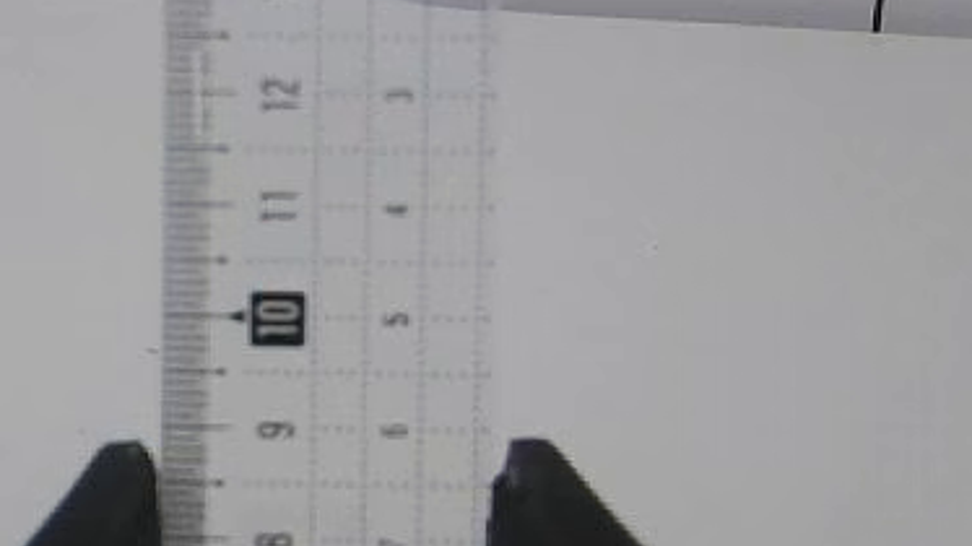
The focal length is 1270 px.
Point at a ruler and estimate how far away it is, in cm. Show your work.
Pixel: (328, 461)
Opposite edges: (165, 281), (490, 285)
Size in the image = √((490 − 165)² + (285 − 281)²) = 325 px
Actual size ≈ 2.9 cm
Distance = focal length × actual size ÷ size in the image = 1270 × 2.9 ÷ 325 = 11.3 cm
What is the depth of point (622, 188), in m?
0.550
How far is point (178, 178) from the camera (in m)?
0.114
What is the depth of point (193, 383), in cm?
11.6
